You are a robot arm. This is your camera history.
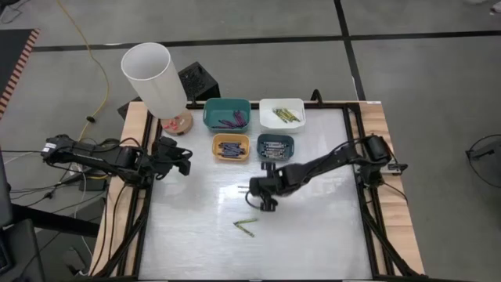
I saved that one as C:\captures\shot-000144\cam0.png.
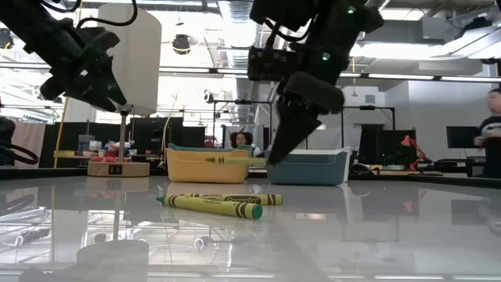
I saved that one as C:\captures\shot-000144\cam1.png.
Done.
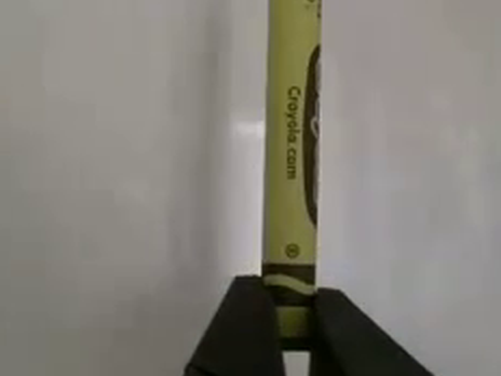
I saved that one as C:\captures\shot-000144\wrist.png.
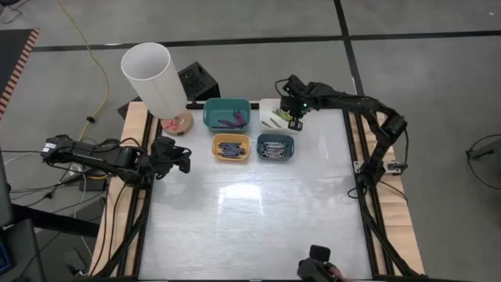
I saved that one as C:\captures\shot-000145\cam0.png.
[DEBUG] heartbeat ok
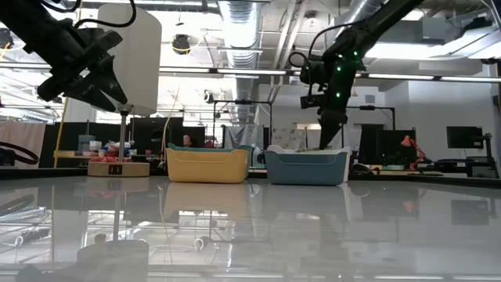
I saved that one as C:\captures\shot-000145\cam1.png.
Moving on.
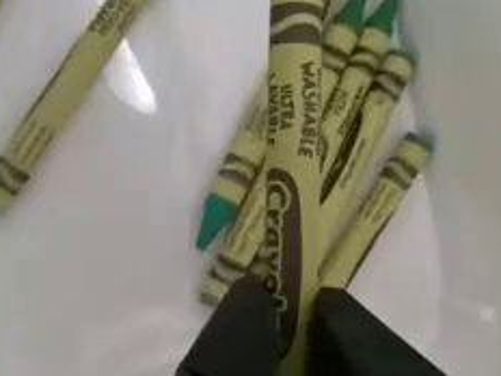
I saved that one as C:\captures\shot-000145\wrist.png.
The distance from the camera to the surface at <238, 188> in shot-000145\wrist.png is 18.1 cm.
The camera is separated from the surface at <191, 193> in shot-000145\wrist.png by 18.4 cm.
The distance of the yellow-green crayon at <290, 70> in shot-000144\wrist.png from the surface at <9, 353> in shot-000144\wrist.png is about 7.7 cm.
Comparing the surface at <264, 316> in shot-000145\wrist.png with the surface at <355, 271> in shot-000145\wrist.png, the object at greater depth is the surface at <355, 271> in shot-000145\wrist.png.
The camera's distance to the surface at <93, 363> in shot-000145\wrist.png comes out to 17.8 cm.
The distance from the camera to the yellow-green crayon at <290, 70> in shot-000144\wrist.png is 10.5 cm.
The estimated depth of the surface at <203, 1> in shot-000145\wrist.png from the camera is 18.3 cm.
